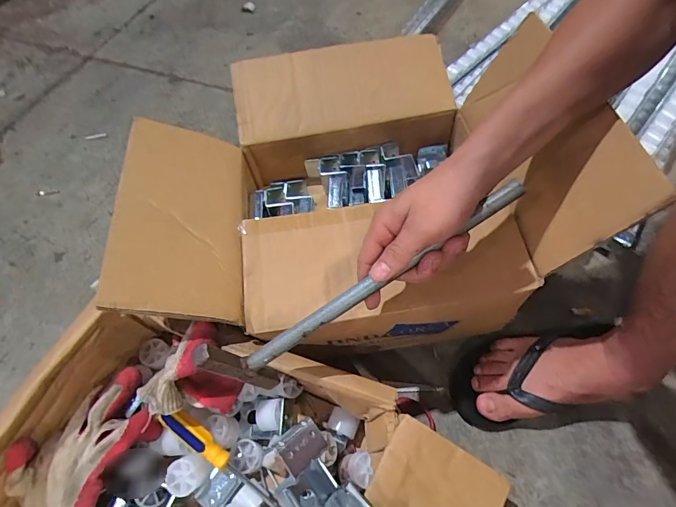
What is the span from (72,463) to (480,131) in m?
0.50

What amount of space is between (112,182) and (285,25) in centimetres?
60.9

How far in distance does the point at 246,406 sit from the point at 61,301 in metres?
0.35

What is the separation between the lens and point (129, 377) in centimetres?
43.7

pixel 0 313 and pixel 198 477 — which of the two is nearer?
pixel 198 477

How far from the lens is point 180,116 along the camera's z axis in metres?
0.84

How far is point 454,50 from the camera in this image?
3.049 ft

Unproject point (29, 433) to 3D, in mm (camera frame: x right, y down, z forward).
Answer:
(-314, 183, 399)

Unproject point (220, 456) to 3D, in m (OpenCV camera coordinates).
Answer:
(-0.122, 0.210, 0.405)

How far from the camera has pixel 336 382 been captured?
38.7 cm

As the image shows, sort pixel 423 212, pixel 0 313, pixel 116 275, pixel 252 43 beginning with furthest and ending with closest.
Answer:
pixel 252 43, pixel 0 313, pixel 116 275, pixel 423 212

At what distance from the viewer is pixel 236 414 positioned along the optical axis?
17.96 inches

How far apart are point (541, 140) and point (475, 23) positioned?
0.82 metres

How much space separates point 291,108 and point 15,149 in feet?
2.11

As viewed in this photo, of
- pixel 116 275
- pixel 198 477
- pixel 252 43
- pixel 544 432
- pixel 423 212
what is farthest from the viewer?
pixel 252 43

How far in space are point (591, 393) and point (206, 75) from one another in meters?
0.94

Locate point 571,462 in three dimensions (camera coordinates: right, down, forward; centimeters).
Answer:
(27.3, 24.4, 45.8)

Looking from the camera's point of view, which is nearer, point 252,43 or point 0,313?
point 0,313

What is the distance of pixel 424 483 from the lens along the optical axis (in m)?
0.36

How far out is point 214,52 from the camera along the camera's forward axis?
3.121 ft

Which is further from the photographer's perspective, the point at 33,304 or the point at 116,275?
the point at 33,304

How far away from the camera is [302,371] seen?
0.39 meters

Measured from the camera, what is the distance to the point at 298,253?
0.44 meters
